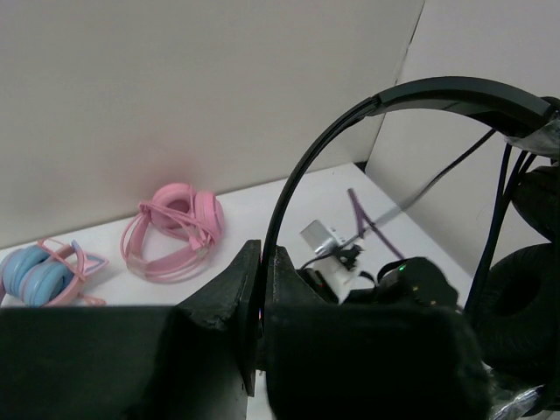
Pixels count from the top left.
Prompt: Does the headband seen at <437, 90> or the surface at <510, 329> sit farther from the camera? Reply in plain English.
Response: In terms of distance to the camera, between the headband seen at <437, 90> and the surface at <510, 329> the larger belongs to the surface at <510, 329>.

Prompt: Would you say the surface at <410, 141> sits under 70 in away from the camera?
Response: Yes.

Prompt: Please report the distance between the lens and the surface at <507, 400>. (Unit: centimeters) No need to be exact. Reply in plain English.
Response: The surface at <507, 400> is at a depth of 14 cm.

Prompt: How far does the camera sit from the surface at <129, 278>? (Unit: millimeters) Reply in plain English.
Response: The surface at <129, 278> is at a depth of 650 mm.

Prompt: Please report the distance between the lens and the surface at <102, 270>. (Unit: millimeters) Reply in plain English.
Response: The distance from the camera to the surface at <102, 270> is 653 mm.

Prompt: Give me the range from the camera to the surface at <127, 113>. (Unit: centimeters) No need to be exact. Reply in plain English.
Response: The estimated depth of the surface at <127, 113> from the camera is 59 cm.

